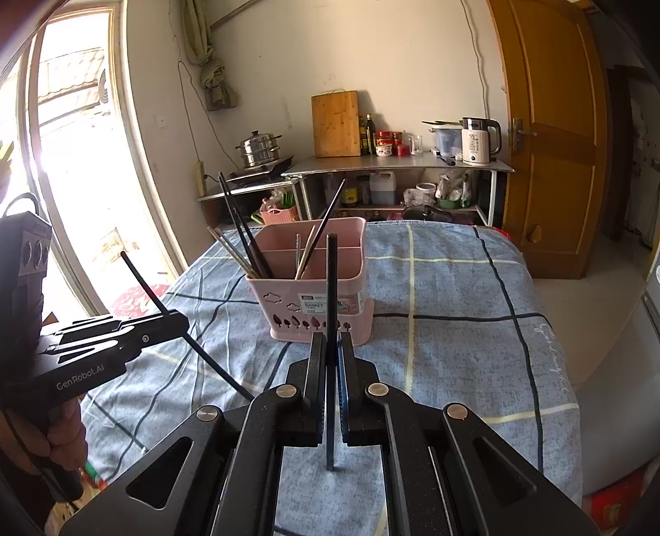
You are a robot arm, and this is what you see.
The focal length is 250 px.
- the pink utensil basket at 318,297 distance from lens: 297mm.
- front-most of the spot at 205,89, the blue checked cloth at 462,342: The blue checked cloth at 462,342.
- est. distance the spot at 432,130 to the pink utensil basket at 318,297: 1347mm.
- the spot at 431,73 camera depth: 1066mm.
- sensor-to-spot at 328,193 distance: 1579mm.
